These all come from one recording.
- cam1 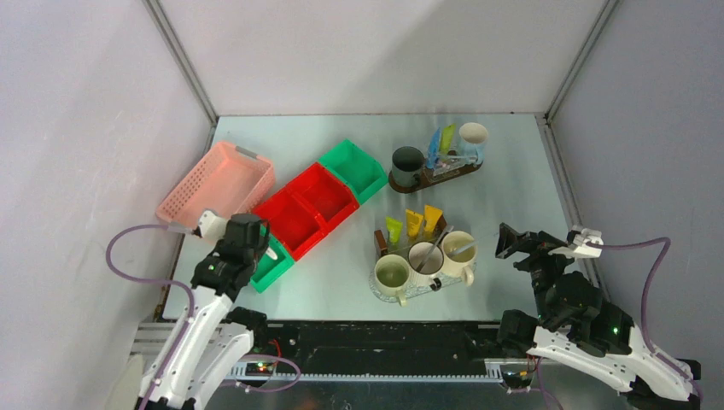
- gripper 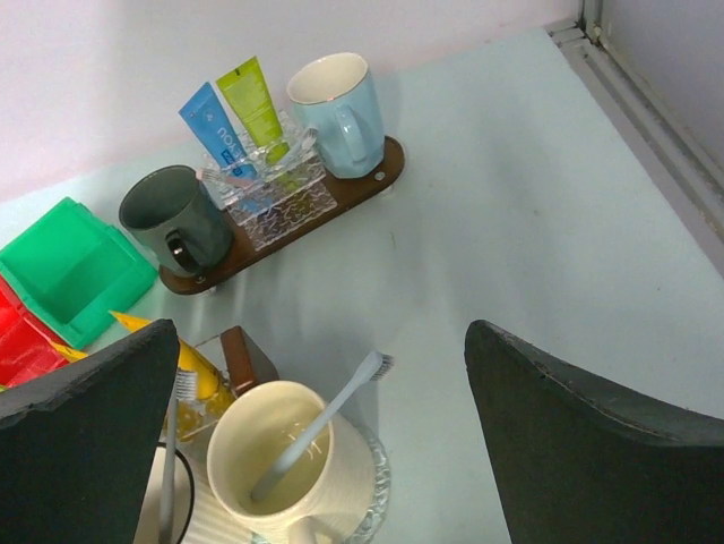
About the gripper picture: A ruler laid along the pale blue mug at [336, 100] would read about 125 mm.
